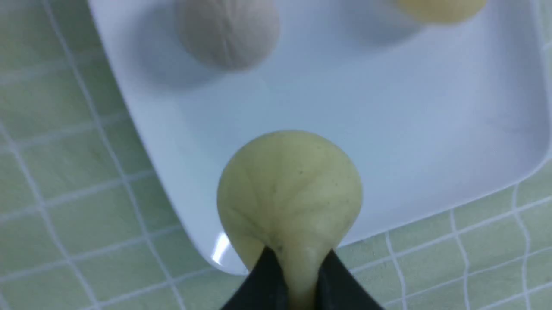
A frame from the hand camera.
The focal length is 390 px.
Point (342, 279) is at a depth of 87 mm.
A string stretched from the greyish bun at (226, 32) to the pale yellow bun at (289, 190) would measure 121 mm.
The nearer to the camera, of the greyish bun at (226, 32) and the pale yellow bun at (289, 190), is the pale yellow bun.
